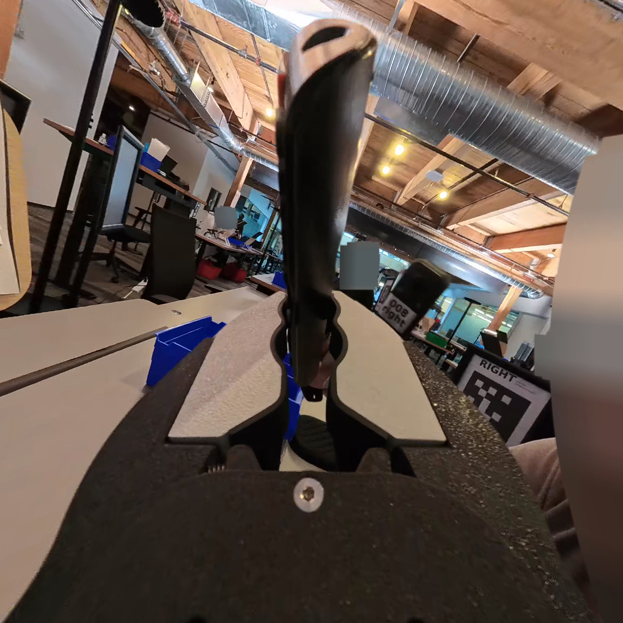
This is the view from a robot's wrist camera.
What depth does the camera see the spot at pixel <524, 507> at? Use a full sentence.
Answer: In this image, the depth of the spot at pixel <524, 507> is roughly 0.052m.
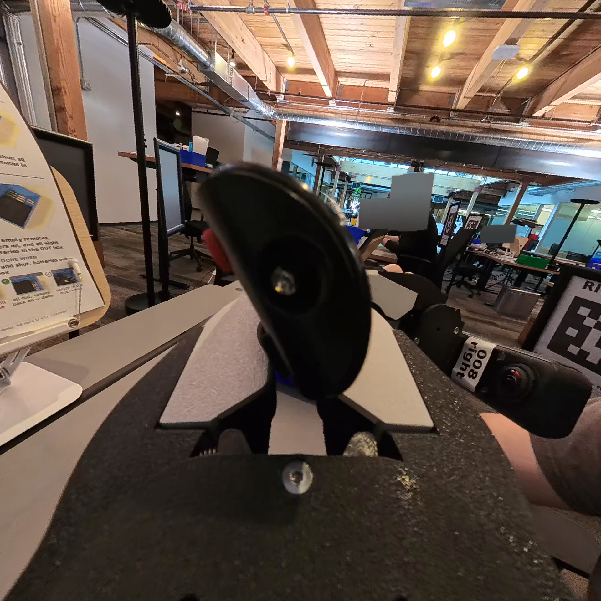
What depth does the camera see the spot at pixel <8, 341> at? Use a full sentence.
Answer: In this image, the depth of the spot at pixel <8, 341> is roughly 0.290m.
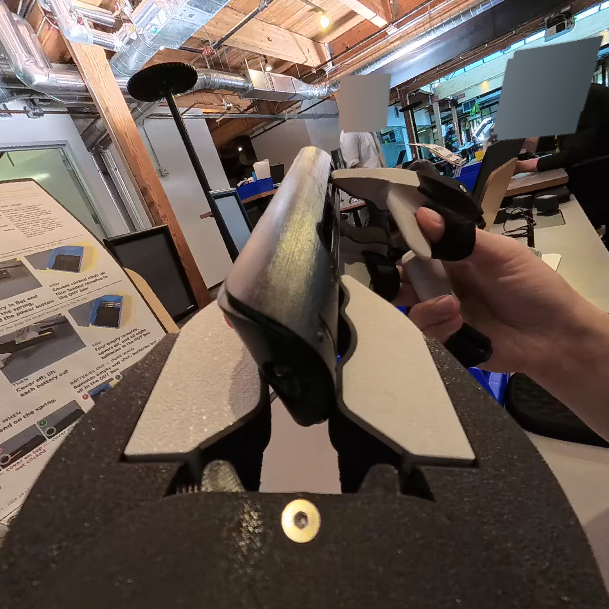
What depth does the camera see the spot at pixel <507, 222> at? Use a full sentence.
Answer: In this image, the depth of the spot at pixel <507, 222> is roughly 1.366m.
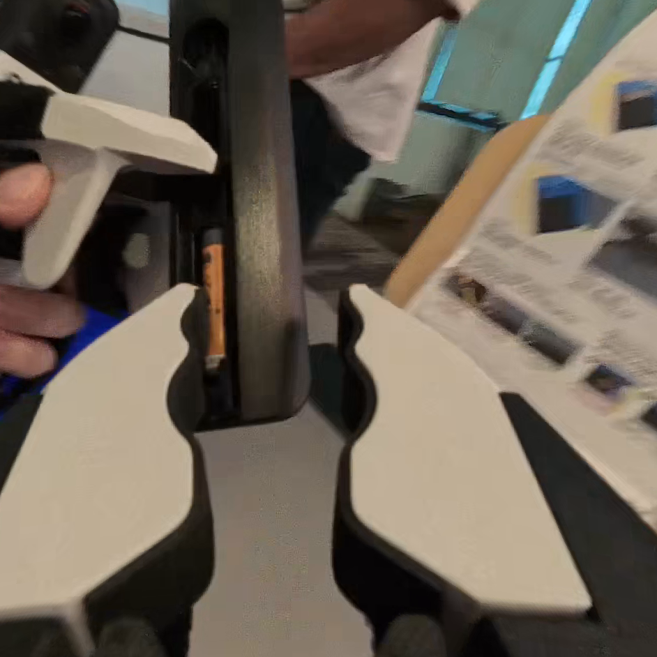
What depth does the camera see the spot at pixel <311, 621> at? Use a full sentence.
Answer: In this image, the depth of the spot at pixel <311, 621> is roughly 0.394m.
